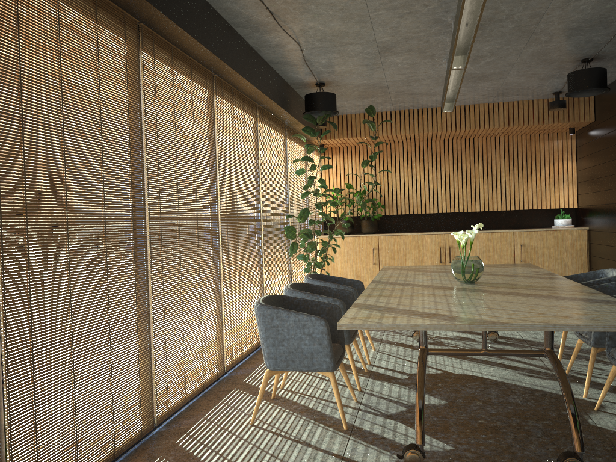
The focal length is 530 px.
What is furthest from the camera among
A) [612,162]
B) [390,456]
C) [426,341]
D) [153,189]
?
[612,162]

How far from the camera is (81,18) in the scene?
10.8 feet

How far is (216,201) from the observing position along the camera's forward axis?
538 cm

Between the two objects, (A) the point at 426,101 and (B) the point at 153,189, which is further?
(A) the point at 426,101

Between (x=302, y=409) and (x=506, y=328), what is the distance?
2.05m

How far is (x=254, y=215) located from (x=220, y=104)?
1.52m

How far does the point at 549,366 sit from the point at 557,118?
206 inches

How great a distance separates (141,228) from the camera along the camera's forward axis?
3.90 m

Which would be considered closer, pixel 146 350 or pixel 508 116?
pixel 146 350

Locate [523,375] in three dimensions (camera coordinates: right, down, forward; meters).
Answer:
(2.07, 1.38, 5.11)

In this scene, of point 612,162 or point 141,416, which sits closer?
point 141,416

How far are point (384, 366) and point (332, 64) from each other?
12.1ft

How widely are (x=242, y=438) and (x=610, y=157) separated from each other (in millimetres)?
7264

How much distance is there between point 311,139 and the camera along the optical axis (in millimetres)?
9865

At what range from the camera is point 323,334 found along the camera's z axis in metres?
3.92

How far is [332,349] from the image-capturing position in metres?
3.94

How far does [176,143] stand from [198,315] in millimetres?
1544

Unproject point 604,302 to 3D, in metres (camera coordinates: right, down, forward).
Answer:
(1.98, 0.48, 3.57)

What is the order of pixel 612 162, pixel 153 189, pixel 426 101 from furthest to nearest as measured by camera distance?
pixel 426 101, pixel 612 162, pixel 153 189

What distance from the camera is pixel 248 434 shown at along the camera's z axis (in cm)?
390

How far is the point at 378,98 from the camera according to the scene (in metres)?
8.62

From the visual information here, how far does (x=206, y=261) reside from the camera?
5.05 m

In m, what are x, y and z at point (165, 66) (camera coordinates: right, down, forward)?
(-1.17, -1.34, 4.35)
